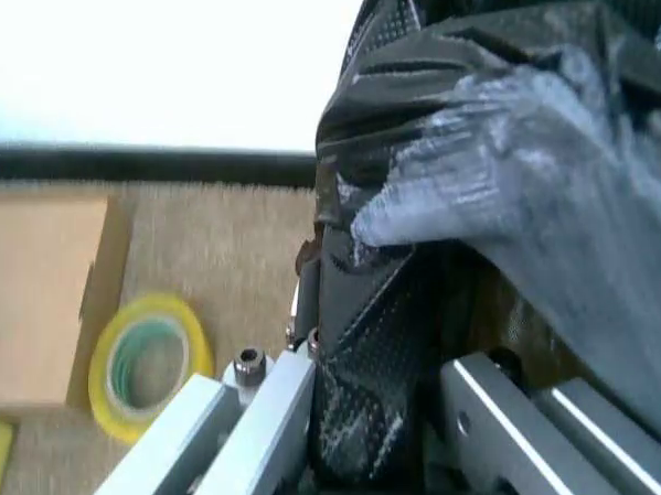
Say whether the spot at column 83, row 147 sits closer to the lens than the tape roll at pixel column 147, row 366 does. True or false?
false
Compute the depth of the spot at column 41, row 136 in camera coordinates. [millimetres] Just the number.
448
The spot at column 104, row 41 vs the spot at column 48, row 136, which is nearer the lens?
spot at column 104, row 41
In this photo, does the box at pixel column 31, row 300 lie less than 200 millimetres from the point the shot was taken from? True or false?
false
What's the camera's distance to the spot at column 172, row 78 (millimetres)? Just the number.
394
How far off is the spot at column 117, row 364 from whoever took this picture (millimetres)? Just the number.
369
